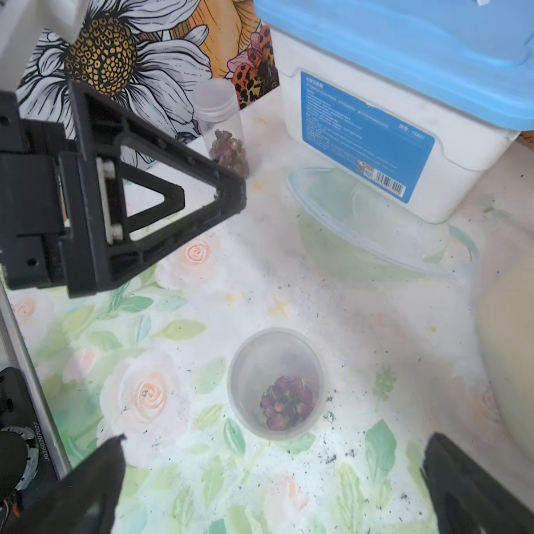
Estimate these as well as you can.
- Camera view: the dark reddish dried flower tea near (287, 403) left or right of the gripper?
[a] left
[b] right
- b
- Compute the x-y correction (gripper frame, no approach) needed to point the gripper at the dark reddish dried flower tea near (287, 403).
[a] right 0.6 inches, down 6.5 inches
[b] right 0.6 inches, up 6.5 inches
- a
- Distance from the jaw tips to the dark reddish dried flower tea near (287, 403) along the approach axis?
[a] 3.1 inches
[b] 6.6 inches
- b
